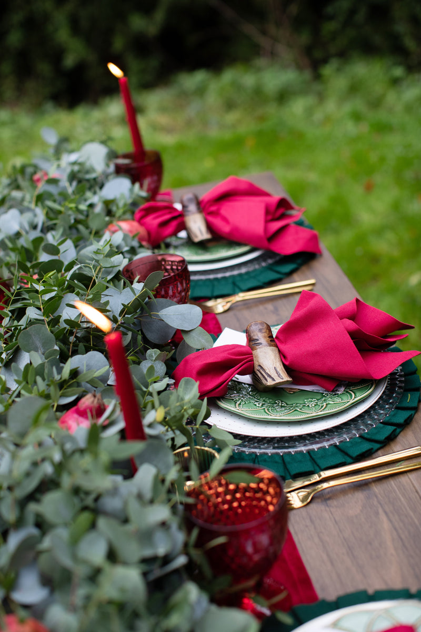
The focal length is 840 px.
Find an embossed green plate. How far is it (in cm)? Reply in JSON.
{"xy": [291, 401], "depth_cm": 127.2}
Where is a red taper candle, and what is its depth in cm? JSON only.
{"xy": [119, 373], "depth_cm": 94.1}
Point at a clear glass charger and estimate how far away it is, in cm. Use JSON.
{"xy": [329, 433], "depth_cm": 122.1}
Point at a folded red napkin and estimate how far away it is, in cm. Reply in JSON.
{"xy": [237, 218], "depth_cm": 173.3}
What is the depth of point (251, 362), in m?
1.302
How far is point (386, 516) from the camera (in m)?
1.122
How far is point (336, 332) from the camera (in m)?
1.313
